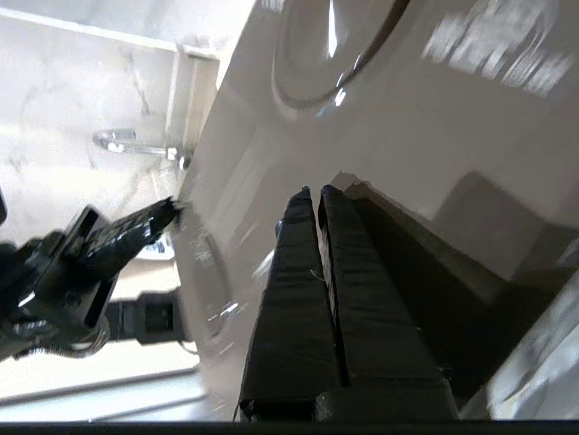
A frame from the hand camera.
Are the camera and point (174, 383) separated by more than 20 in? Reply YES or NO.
YES
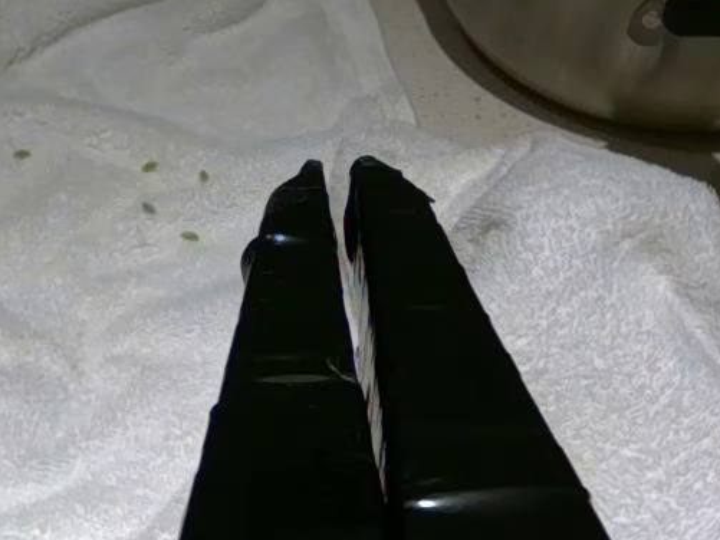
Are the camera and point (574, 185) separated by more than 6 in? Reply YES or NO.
YES
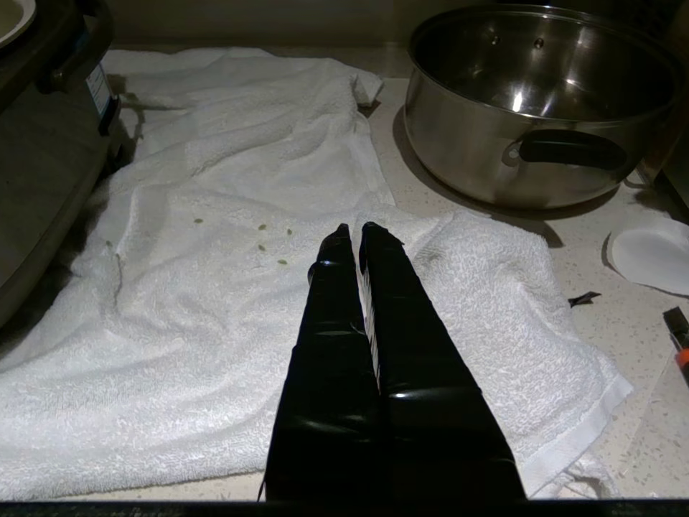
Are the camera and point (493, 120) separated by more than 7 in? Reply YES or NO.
YES
